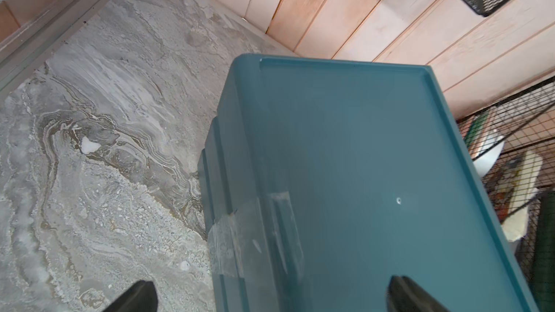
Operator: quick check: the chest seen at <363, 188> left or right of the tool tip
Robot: right
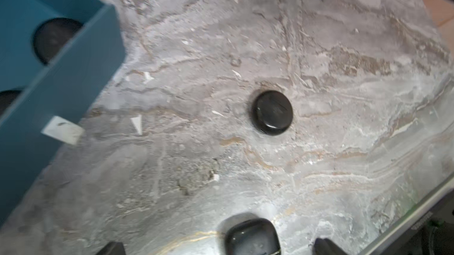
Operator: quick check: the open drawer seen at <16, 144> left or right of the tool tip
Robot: left
